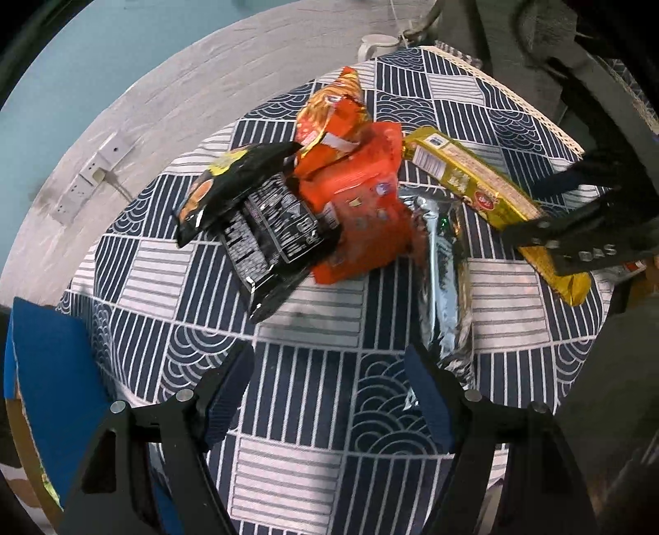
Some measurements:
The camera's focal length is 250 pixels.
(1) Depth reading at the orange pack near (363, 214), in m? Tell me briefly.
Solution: The orange pack near (363, 214) sits about 0.17m away.
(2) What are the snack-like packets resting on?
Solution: They are lying on a round table covered with a patterned cloth.
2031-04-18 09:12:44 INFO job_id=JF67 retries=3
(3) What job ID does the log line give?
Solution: JF67
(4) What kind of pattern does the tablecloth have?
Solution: It is a patchwork of navy and white squares with stripes and overlapping wave-like arcs.
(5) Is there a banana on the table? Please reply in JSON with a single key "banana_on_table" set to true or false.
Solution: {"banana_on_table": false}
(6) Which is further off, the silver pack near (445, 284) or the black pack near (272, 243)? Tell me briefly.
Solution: It's the black pack.
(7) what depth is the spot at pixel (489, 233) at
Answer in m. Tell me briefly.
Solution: The spot at pixel (489, 233) sits about 0.18m away.
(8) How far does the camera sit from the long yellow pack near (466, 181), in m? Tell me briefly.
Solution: Its depth is about 0.18m.
